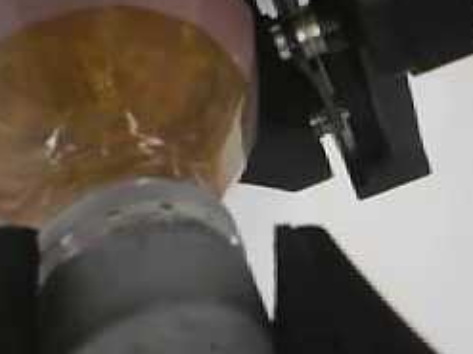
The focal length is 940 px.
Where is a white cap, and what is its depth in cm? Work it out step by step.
Pixel: (150, 351)
Endpoints: (39, 339), (261, 300)
Apparent size = √((261 - 39)² + (339 - 300)²) = 225 px
Real size ≈ 2.7 cm
Depth = focal length × real size / apparent size = 940 × 2.7 / 225 = 11.3 cm
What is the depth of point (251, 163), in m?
0.195
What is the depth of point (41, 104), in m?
0.136
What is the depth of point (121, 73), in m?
0.139
